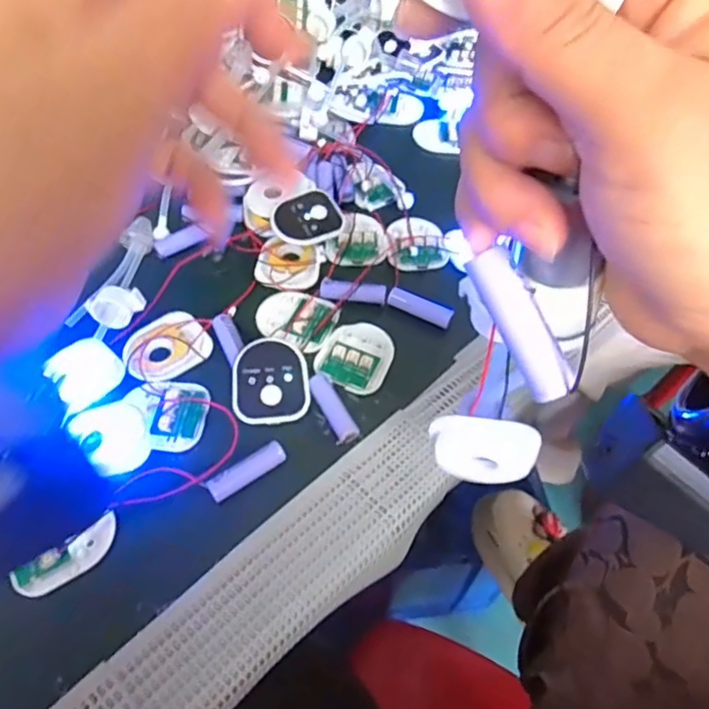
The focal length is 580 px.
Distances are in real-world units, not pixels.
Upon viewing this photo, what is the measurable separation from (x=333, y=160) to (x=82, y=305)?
24.8cm

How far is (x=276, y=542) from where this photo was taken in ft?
1.090

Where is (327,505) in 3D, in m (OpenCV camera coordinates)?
(-0.016, 0.091, 0.347)

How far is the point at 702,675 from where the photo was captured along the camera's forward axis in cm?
23.2

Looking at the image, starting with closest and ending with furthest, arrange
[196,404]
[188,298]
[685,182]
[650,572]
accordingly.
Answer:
[685,182] → [650,572] → [196,404] → [188,298]

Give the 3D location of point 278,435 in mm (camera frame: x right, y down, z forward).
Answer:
(-51, 54, 385)

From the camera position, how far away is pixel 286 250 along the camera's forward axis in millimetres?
466

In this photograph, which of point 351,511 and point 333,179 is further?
point 333,179

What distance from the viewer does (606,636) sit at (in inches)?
10.01

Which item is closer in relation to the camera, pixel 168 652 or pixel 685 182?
pixel 685 182

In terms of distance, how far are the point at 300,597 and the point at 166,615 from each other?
0.236 feet

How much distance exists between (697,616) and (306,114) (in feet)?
1.519

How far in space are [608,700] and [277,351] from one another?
26.6 centimetres

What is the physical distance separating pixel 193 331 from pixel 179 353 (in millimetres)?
21

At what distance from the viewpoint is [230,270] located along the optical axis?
0.463m

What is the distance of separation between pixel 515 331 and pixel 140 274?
1.172 feet

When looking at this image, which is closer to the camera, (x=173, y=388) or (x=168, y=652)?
(x=168, y=652)

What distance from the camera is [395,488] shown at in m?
0.355

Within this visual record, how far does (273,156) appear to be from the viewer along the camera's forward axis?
0.586ft

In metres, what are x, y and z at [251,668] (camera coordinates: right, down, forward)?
(-0.053, 0.163, 0.298)

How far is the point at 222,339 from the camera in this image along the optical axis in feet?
1.332

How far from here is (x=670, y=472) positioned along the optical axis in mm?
172

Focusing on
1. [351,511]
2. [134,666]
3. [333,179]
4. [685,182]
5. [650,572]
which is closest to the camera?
[685,182]
